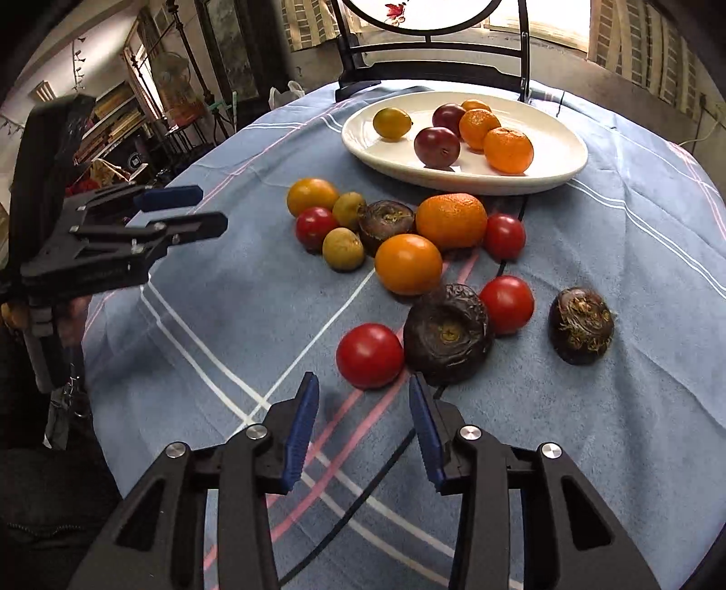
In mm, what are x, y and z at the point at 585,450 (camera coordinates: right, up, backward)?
(108, -69, -91)

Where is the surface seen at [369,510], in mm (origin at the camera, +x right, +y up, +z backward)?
(2, -88, -99)

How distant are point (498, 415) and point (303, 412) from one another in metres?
0.09

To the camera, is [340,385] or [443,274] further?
[443,274]

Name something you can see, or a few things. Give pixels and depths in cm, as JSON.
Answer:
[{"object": "red tomato", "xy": [370, 356], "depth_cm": 12.0}, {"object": "white plate", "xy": [558, 149], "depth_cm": 20.4}]

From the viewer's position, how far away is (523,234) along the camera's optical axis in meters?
0.15

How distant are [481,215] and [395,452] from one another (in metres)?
0.14

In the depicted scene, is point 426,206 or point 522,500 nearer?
point 522,500

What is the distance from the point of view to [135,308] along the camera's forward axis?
0.20 m

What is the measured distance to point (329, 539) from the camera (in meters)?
0.09

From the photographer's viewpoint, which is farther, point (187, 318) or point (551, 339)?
point (187, 318)

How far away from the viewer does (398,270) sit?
0.472 feet

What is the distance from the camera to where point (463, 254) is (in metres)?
0.17

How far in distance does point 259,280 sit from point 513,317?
0.538 ft

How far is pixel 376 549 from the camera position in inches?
3.42

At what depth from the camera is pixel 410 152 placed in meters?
0.24

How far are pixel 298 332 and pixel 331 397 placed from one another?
45mm

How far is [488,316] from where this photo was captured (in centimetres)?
11.6
